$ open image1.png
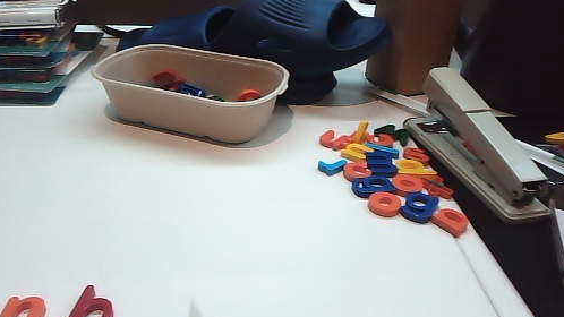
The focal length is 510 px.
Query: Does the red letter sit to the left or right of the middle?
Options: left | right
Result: left
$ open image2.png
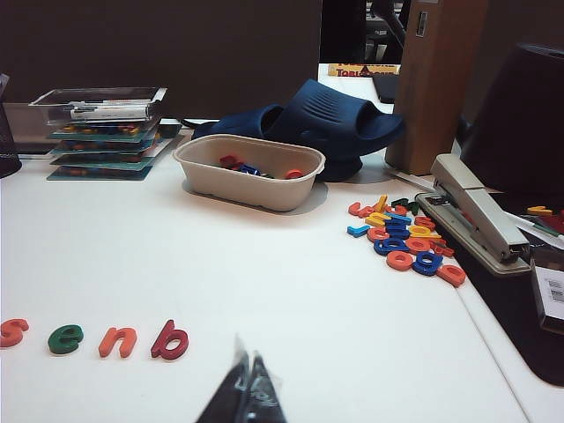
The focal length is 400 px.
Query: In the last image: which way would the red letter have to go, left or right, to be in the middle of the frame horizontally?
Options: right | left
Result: right
